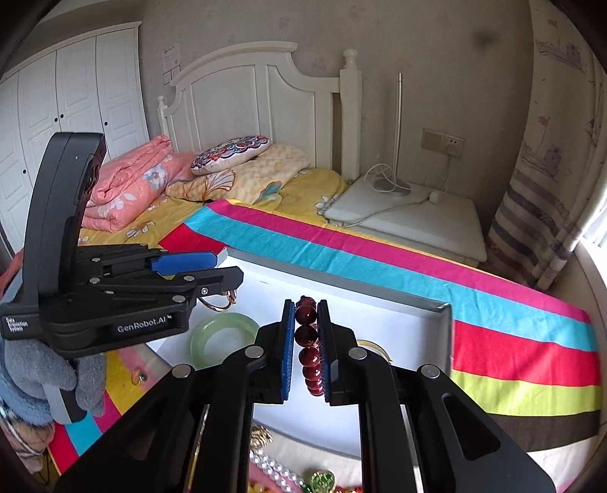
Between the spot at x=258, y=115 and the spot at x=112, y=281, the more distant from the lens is the spot at x=258, y=115.
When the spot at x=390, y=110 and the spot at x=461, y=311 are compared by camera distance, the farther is the spot at x=390, y=110.
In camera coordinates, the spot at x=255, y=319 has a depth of 9.8 in.
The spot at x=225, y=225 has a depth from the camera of 16.2 in.
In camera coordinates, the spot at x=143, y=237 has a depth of 26.8 in.
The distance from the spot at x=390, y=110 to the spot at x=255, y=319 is 36.0 in.
